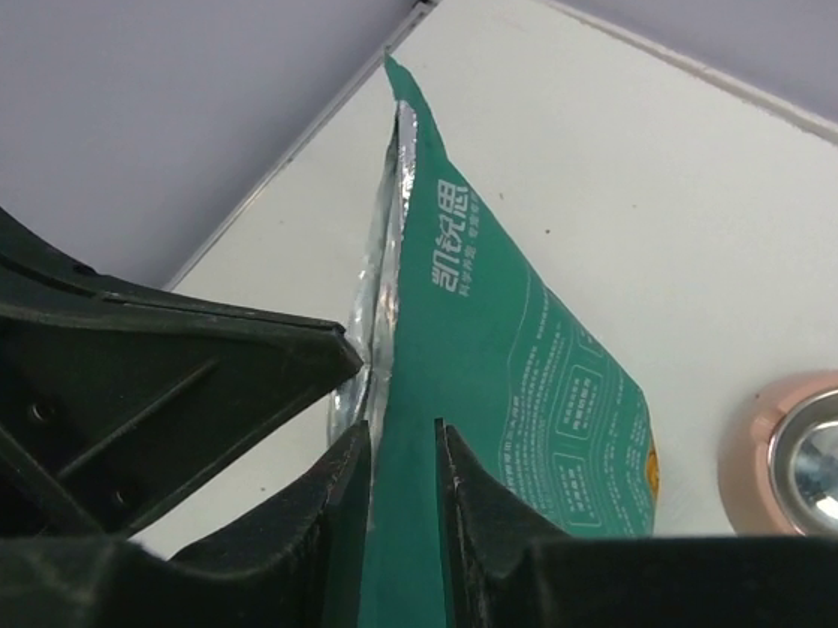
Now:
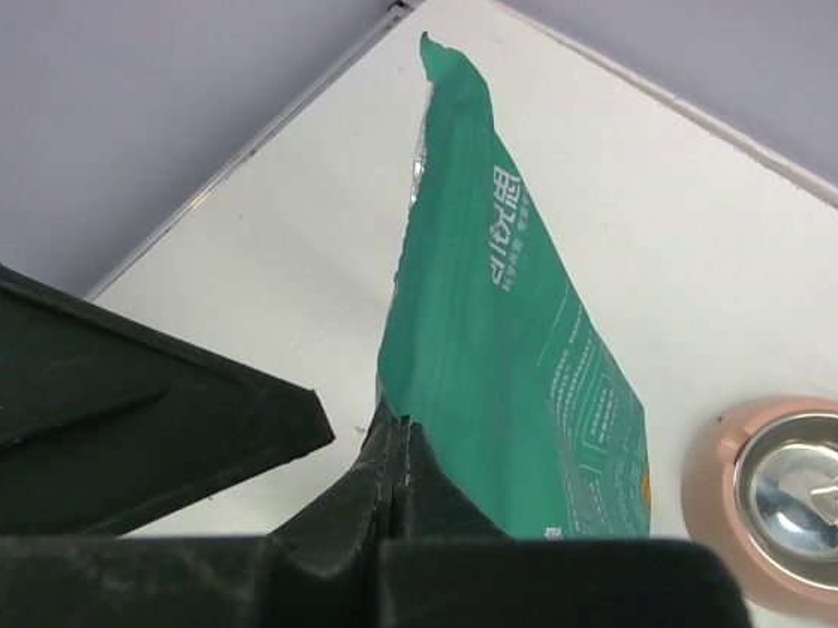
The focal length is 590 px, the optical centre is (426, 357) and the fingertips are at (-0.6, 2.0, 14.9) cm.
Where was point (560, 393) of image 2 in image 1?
[531, 388]
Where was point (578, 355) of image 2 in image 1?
[547, 349]
